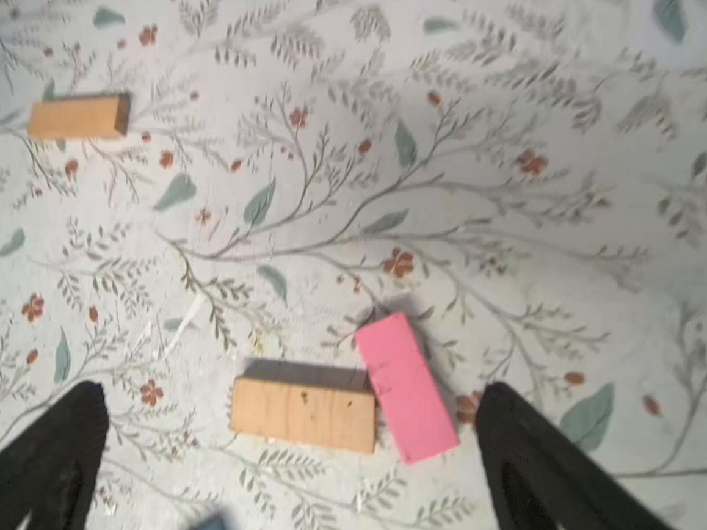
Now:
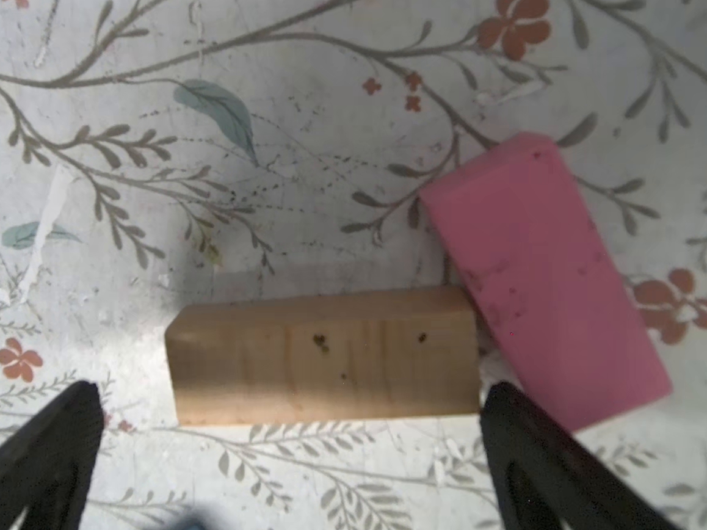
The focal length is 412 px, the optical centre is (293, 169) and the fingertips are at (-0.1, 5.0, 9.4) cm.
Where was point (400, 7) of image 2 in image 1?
[354, 249]
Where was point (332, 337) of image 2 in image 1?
[309, 395]
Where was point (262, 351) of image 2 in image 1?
[276, 396]
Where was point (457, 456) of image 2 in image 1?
[369, 491]
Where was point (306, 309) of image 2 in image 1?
[298, 380]
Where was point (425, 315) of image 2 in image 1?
[349, 387]
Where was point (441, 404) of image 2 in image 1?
[355, 442]
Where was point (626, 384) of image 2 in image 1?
[438, 437]
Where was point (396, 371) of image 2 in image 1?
[336, 419]
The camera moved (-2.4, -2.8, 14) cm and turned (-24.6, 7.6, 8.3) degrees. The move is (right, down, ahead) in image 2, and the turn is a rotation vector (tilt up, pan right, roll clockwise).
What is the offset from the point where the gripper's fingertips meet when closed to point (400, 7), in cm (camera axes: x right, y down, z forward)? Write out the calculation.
In image 1: (354, 249)
Lens distortion: small
Without the rotation = (354, 249) rotated by (24.6, -7.6, -8.3) degrees = (297, 64)
Shift in x = 297 − 400 = -103 px
Pixels from centre = 297 − 293 = 4 px
Depth = (focal length × move right − pixels from centre × move ahead) / shift = (412 × (-2.4) − 4 × 14) / (-103) = (-988.8 − 56) / (-103) = -1044.8 / (-103) = 10.1 cm
Right of the camera ≈ 2.7 cm
Down from the camera ≈ -3.8 cm
From the fingertips = (right, down, depth) − fingertips = (2.7, -3.8, 10.1) − (-0.1, 5.0, 9.4) = (2.8, -8.8, 0.7) cm
Between the fingers? no
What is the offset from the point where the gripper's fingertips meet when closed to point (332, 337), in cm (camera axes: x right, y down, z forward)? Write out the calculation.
In image 1: (309, 395)
Lens distortion: small, but non-square pixels can throw off triangulation
Depth by eye ≈ 9.7 cm
Right of the camera ≈ 0.9 cm
Down from the camera ≈ 3.7 cm
From the fingertips = (right, down, depth) − fingertips = (0.9, 3.7, 9.7) − (-0.1, 5.0, 9.4) = (1.0, -1.3, 0.3) cm
Between the fingers? maybe
